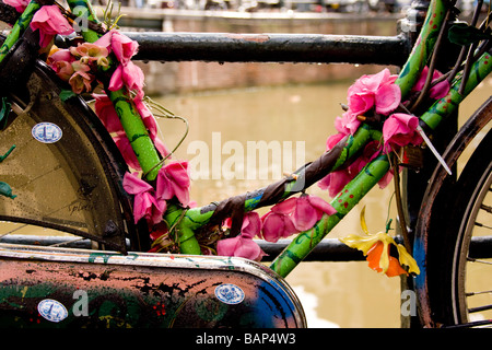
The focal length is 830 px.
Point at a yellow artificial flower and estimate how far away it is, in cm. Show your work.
Position in the image: (382, 252)
Opposite edges: (350, 234), (418, 273)
Apparent size = sqrt((418 - 350)^2 + (273 - 234)^2) = 78 px
Physical size ≈ 10.9 cm
Distance from the camera = focal length * physical size / apparent size = 830 * 10.9 / 78 = 116.0 cm
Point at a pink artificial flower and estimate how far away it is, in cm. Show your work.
Position in the image: (126, 65)
Opposite edges: (112, 30), (140, 97)
Apparent size = sqrt((140 - 112)^2 + (97 - 30)^2) = 73 px
Physical size ≈ 10.0 cm
Distance from the camera = focal length * physical size / apparent size = 830 * 10.0 / 73 = 113.7 cm
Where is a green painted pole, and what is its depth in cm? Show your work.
Position in the image: (334, 220)
Opposite edges: (277, 272), (387, 158)
Apparent size = sqrt((387 - 277)^2 + (272 - 158)^2) = 158 px
Physical size ≈ 22.6 cm
Distance from the camera = focal length * physical size / apparent size = 830 * 22.6 / 158 = 118.7 cm
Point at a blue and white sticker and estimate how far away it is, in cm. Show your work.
Position in the image: (47, 132)
Opposite edges: (31, 130), (62, 135)
Apparent size = sqrt((62 - 31)^2 + (135 - 130)^2) = 31 px
Physical size ≈ 4.3 cm
Distance from the camera = focal length * physical size / apparent size = 830 * 4.3 / 31 = 115.1 cm
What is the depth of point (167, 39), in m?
1.270
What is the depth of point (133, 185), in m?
1.146
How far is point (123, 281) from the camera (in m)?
1.093
